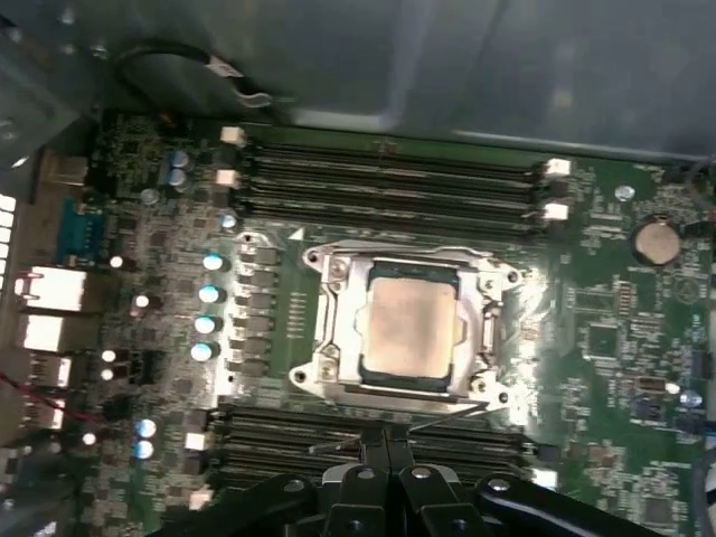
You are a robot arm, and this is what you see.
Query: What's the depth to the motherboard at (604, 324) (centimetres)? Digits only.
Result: 20.8
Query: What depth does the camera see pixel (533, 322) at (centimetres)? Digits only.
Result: 20.8
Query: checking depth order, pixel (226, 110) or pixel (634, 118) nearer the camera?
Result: pixel (634, 118)
